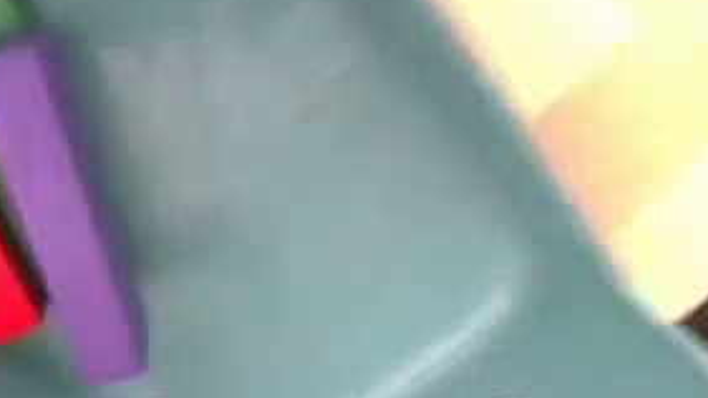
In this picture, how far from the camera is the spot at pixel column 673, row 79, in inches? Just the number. 9.0
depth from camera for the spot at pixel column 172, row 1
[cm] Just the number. 18.7
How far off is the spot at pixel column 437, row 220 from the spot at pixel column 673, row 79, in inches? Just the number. 2.8
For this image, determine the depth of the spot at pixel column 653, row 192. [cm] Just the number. 24.3
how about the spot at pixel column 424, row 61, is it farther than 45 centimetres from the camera no
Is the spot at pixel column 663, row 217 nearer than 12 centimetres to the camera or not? no
